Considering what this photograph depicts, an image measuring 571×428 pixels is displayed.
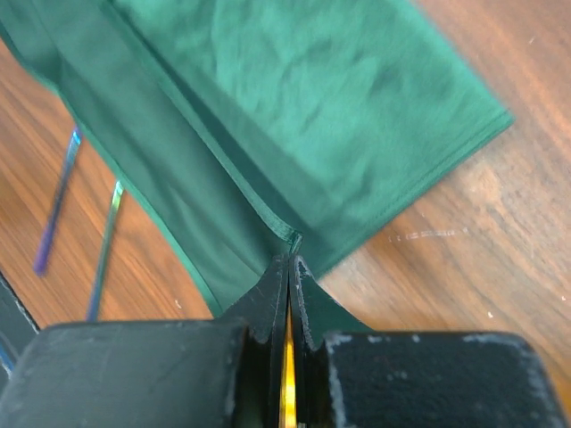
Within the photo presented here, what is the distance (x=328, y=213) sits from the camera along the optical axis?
225mm

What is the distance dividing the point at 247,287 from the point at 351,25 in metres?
0.183

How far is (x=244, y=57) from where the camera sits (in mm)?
229

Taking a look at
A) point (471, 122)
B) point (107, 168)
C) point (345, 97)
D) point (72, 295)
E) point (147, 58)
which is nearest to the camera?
point (471, 122)

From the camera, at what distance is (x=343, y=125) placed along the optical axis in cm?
21.5

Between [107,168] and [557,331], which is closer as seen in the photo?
[557,331]

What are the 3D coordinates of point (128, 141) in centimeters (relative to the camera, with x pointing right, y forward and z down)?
(-12.5, 26.6, -6.0)

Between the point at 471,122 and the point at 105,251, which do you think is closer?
the point at 471,122

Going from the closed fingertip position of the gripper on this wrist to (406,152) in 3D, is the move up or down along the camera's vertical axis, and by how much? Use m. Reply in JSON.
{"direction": "up", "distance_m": 0.058}

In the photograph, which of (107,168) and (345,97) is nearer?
(345,97)

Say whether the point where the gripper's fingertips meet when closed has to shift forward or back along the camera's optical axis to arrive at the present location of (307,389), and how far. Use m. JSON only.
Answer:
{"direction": "back", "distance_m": 0.091}

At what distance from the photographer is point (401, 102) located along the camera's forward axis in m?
0.202

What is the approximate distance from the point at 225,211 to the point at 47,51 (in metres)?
0.206

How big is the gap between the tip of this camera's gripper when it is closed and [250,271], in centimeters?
10.7

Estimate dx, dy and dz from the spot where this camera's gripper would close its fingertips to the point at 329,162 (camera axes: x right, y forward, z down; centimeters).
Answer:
(2.5, 7.2, -5.4)

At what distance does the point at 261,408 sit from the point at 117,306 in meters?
0.287

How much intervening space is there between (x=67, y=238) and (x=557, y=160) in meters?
0.365

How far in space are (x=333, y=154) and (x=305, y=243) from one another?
6.0 cm

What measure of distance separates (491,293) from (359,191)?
0.318ft

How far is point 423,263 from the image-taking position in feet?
0.695

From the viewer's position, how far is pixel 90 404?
2.9 cm

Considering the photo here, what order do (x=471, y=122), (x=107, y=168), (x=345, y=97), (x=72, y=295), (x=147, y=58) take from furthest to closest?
(x=72, y=295) > (x=107, y=168) > (x=147, y=58) > (x=345, y=97) > (x=471, y=122)

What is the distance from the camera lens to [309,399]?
5.8 centimetres

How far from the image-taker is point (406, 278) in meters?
0.216

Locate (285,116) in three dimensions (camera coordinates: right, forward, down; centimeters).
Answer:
(-0.5, 22.6, -6.7)

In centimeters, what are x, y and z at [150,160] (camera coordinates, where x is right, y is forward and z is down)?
(-10.7, 26.2, -4.4)

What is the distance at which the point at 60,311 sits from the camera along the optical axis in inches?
12.83
